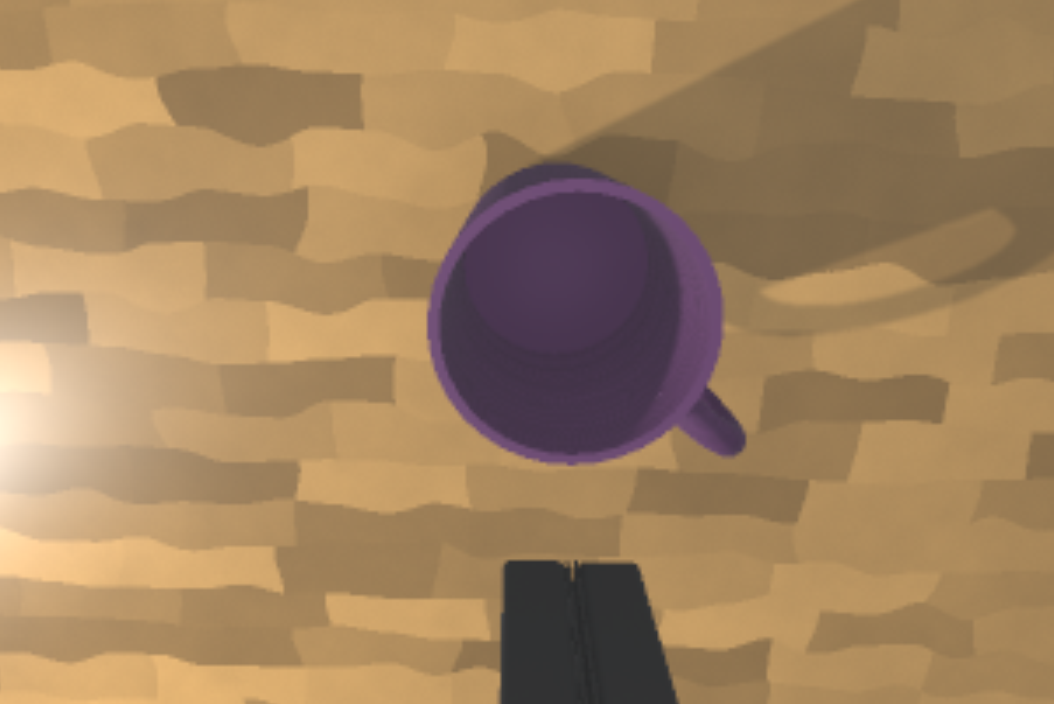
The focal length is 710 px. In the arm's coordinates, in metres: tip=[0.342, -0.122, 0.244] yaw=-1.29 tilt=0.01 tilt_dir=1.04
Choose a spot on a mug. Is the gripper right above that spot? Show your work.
Mug: at (579, 320)
Where the gripper would land: (538, 319)
Offset right in the image ≈ 0.016 m
Offset up in the image ≈ 0.000 m
Image right, in the arm's axes = (cos(yaw), sin(yaw)) = (cos(-1.29), sin(-1.29)) = (0.277, -0.961)
Image up, in the arm's axes = (-sin(yaw), cos(yaw)) = (0.961, 0.277)
Move = offset right × image right + offset up × image up = 0.016 × (0.277, -0.961) + 0.000 × (0.961, 0.277) = (0.004, -0.015) m
Target = tip + move = (0.342, -0.122) + (0.004, -0.015) = (0.346, -0.137) m
Distance to move = √(0.004² + (-0.015)²) = 0.016 m
Lined up (within 0.02 m)? 0.016 < 0.02, so yes
